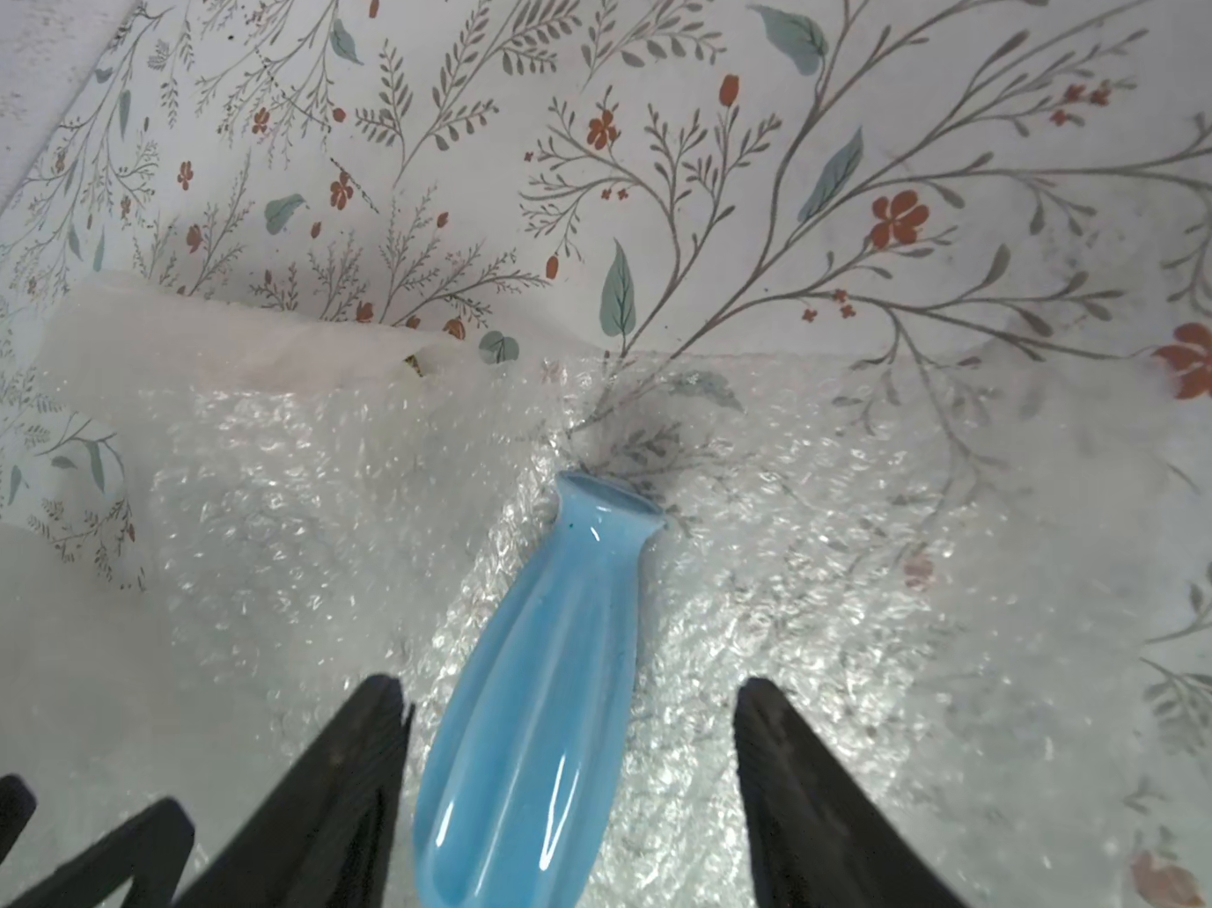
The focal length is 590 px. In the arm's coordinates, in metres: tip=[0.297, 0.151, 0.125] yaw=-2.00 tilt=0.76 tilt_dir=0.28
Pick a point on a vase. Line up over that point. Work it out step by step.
Vase: at (535, 712)
Going straight down, the gripper lands at: (752, 577)
Offset right in the image: about -0.048 m
Offset up in the image: about -0.032 m
Image right, in the arm's axes = (cos(yaw), sin(yaw)) = (cos(-2.00), sin(-2.00)) = (-0.416, -0.909)
Image up, in the arm's axes = (-sin(yaw), cos(yaw)) = (0.909, -0.416)
Move = offset right * image right + offset up * image up = -0.048 * (-0.416, -0.909) + (-0.032) * (0.909, -0.416) = (-0.009, 0.057) m
New position = tip + move = (0.297, 0.151) + (-0.009, 0.057) = (0.288, 0.208) m
Distance to move = sqrt((-0.009)^2 + 0.057^2) = 0.058 m
Lined up before moving (within 0.02 m)? 0.058 >= 0.02, so no
